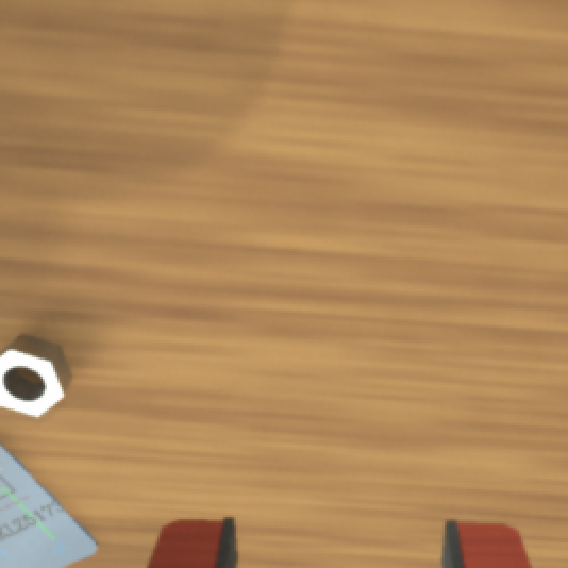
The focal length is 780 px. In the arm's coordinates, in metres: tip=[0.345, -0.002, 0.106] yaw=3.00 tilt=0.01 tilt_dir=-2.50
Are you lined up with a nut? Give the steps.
Nut: at (24, 388)
Going straight down, the gripper lands at: (339, 230)
Error right in the picture: about -0.076 m
Error up in the picture: about -0.040 m
Picture right, in the arm's axes = (cos(yaw), sin(yaw)) = (cos(3.00), sin(3.00)) = (-0.990, 0.141)
Picture up, in the arm's axes = (-sin(yaw), cos(yaw)) = (-0.141, -0.990)
Move = error right * picture right + error up * picture up = -0.076 * (-0.990, 0.141) + (-0.040) * (-0.141, -0.990) = (0.081, 0.029) m
Target = tip + move = (0.345, -0.002) + (0.081, 0.029) = (0.426, 0.027) m
Distance to move = sqrt(0.081^2 + 0.029^2) = 0.086 m
Lined up (within 0.02 m)? 0.086 >= 0.02, so no
